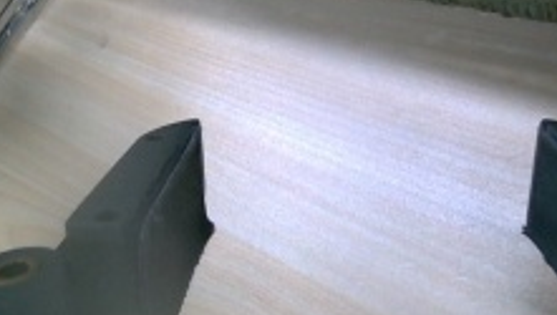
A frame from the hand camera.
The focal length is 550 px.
When the point at (207,258) and the point at (11,268) are compared by camera distance, the farther is the point at (207,258).
In this image, the depth of the point at (379,104) is roughly 160 mm.
By my estimate, the point at (328,228) is 153 mm from the camera.
The Euclidean distance from the point at (11,268) to the point at (207,258) measures 100 mm.
The depth of the point at (344,11) is 179 mm.
The point at (278,205) is at a depth of 163 mm.
The straight-line distance between the point at (379,104) and the point at (328,228) is 39 mm.
Measured from the camera, the point at (195,39) is 207 mm away.
